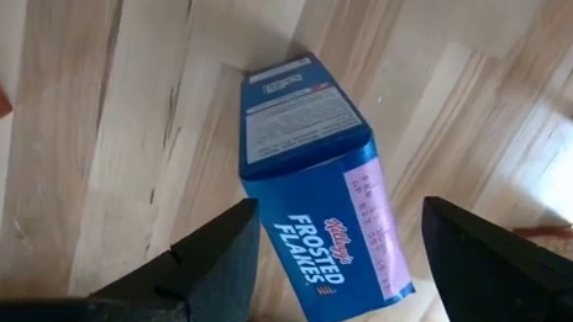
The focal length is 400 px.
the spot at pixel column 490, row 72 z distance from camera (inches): 9.5
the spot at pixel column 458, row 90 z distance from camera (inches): 9.7
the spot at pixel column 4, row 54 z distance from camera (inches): 8.5
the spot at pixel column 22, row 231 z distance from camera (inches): 10.3
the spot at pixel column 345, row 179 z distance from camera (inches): 4.8
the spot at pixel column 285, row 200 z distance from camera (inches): 4.9
